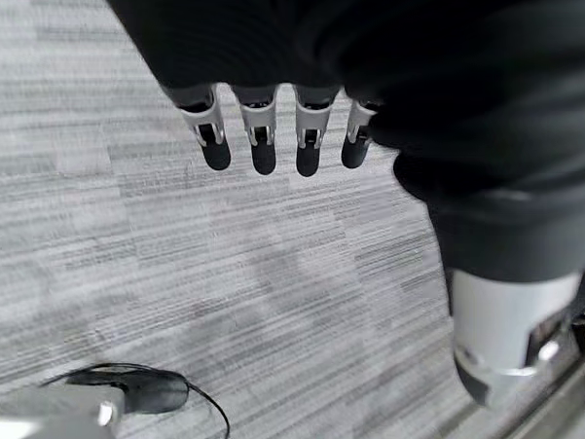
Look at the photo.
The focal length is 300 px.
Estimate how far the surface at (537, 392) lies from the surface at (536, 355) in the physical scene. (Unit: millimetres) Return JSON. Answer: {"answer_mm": 1213}
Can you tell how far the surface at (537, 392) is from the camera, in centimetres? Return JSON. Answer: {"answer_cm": 89.7}
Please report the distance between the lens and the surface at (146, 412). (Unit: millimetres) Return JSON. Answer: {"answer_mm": 493}
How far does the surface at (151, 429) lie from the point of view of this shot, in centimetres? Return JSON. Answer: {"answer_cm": 51.6}
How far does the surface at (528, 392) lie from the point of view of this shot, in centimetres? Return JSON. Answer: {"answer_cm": 87.9}
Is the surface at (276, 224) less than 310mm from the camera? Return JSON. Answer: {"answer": false}
